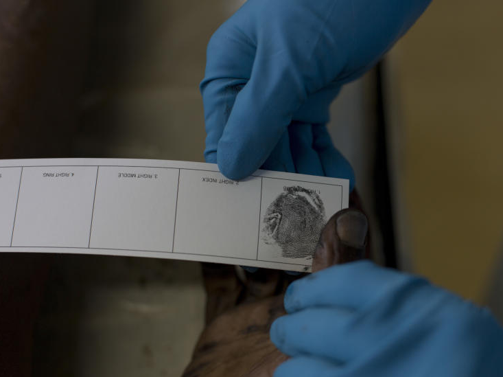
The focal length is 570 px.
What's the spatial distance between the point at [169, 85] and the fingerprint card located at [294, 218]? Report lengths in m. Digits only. 0.107
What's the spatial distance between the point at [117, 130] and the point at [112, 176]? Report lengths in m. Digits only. 0.064
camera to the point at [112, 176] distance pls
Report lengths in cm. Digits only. 25.1
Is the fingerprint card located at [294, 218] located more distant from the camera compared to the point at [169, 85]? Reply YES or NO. NO
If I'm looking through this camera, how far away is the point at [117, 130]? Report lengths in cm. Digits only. 30.5
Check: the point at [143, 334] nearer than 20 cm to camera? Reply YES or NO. NO
